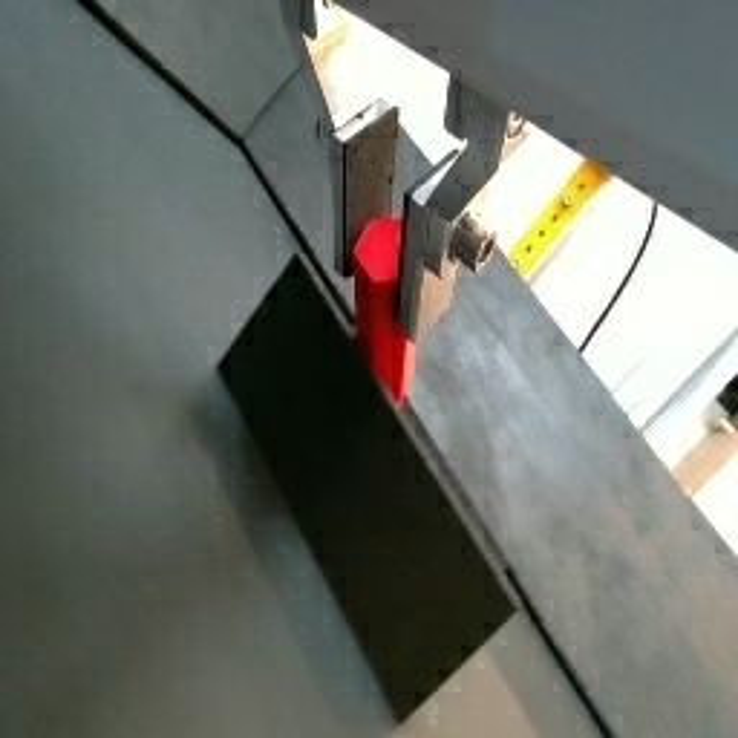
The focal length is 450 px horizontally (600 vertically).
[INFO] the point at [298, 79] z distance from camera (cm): 54
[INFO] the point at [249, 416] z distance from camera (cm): 17
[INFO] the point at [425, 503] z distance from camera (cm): 15
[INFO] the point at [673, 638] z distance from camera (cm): 35
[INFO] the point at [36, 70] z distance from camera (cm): 20
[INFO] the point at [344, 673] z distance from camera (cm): 14
